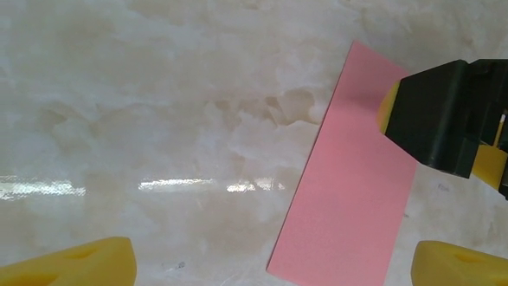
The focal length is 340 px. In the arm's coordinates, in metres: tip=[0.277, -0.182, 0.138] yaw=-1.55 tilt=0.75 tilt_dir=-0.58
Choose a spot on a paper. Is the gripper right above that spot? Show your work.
Paper: pixel (350, 189)
Spot straight below the gripper: (174, 214)
Gap right in the picture ≈ 0.130 m
Gap up in the picture ≈ 0.014 m
Picture right, in the arm's axes = (cos(yaw), sin(yaw)) = (cos(-1.55), sin(-1.55)) = (0.021, -1.000)
Picture up, in the arm's axes = (-sin(yaw), cos(yaw)) = (1.000, 0.021)
Move = gap right · picture right + gap up · picture up = 0.130 · (0.021, -1.000) + 0.014 · (1.000, 0.021) = (0.017, -0.130) m
Target = tip + move = (0.277, -0.182) + (0.017, -0.130) = (0.294, -0.312) m
Distance to move = √(0.017² + (-0.130)²) = 0.131 m
Lined up (within 0.02 m)? 0.131 ≥ 0.02, so no
